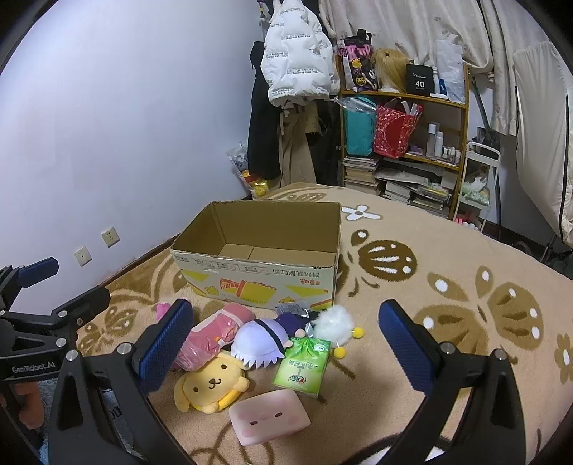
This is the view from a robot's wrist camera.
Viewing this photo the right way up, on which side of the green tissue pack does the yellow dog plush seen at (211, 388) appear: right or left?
left
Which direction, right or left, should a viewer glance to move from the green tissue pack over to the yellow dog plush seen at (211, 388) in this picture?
left
